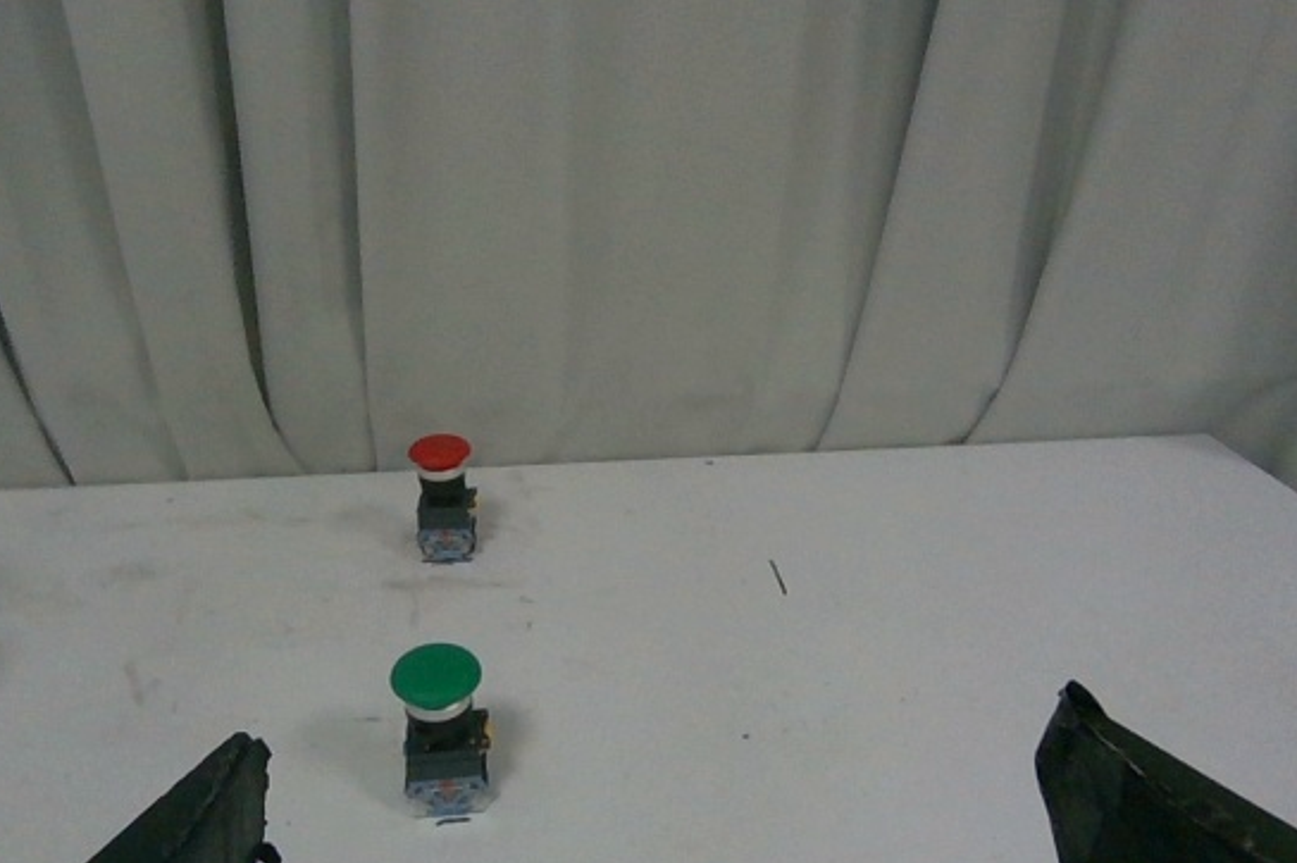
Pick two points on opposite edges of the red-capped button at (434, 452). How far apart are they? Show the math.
Physical size ≈ 3.8 cm
Edge pixels: (408, 452), (470, 452)
Size in pixels = 470 - 408 = 62 px
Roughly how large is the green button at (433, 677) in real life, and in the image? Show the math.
Physical size ≈ 3.7 cm
Edge pixels: (392, 677), (480, 677)
Size in pixels = 480 - 392 = 88 px
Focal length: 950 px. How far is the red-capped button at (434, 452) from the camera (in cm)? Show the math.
Distance = focal length × physical size / size in pixels = 950 × 3.8 / 62 = 58.2 cm
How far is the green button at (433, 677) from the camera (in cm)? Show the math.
Distance = focal length × physical size / size in pixels = 950 × 3.7 / 88 = 39.9 cm
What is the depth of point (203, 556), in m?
0.624
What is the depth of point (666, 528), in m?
0.636
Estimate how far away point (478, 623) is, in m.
0.552
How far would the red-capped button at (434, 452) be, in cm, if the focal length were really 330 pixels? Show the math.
Distance = focal length × physical size / size in pixels = 330 × 3.8 / 62 = 20.2 cm
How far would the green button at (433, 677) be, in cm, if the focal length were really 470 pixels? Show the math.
Distance = focal length × physical size / size in pixels = 470 × 3.7 / 88 = 19.8 cm
